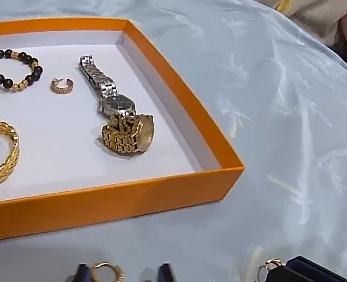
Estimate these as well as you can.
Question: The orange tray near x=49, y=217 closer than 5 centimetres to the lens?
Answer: No.

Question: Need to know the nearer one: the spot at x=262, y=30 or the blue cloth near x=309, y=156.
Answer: The blue cloth near x=309, y=156.

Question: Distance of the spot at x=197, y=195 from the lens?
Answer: Approx. 15.7 centimetres.

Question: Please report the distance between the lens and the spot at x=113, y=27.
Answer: Approx. 27.6 centimetres.

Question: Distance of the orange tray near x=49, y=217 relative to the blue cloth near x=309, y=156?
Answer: Approx. 23.5 centimetres.

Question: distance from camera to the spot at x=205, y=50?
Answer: Approx. 33.6 centimetres.

